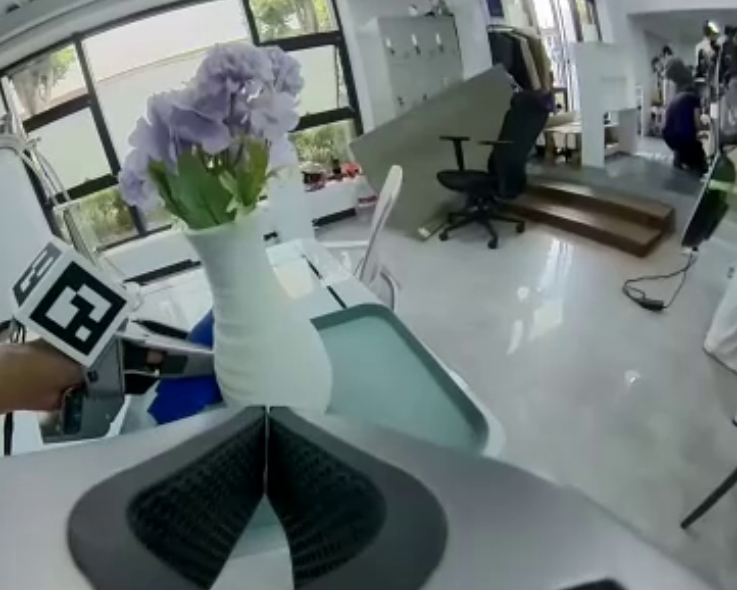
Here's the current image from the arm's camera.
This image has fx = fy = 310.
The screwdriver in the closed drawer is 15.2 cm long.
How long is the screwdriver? The screwdriver is 15.2 cm long.
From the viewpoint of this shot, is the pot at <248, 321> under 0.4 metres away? yes
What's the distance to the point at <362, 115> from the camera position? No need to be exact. 3.1 metres
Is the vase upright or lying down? The vase is standing upright.
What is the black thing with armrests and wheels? An office chair
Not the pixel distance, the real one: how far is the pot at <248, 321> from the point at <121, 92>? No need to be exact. 3.3 metres
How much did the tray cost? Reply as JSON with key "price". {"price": "can't tell from the photo"}
